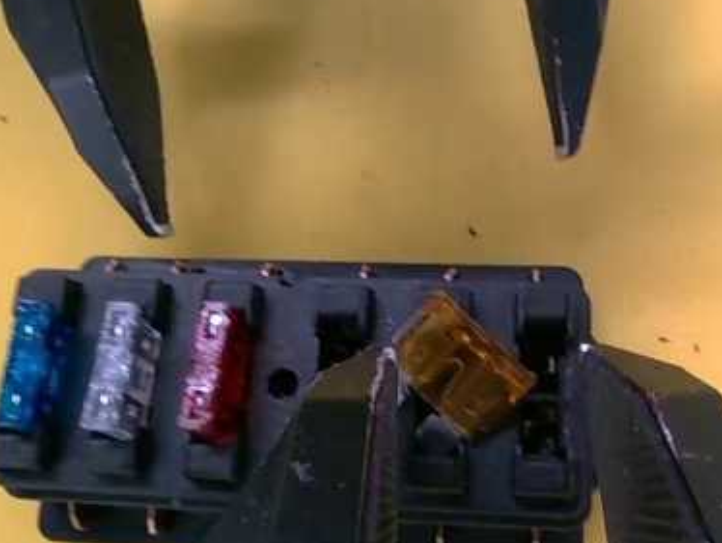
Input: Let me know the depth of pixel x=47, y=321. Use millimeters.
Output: Approximately 121 millimeters.
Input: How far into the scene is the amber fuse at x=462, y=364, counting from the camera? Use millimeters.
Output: Approximately 110 millimeters.
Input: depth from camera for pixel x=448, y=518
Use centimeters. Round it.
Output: Approximately 11 centimeters.
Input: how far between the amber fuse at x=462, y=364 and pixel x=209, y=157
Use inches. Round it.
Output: Approximately 3 inches.
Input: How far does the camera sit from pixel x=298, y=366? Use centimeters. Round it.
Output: Approximately 12 centimeters.
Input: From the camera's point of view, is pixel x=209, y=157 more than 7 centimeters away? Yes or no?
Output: Yes.
